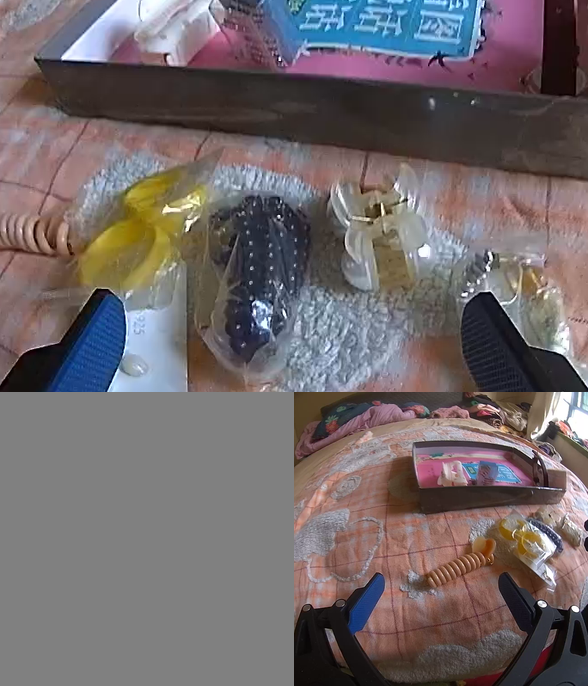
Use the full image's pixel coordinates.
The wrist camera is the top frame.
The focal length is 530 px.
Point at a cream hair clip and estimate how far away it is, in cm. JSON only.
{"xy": [376, 234], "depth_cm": 18.1}
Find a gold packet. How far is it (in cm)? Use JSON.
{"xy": [522, 295], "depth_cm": 15.3}
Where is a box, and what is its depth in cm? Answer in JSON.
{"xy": [350, 114], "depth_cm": 21.1}
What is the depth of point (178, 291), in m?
0.185
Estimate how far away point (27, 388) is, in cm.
7.9
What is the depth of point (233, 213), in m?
0.199
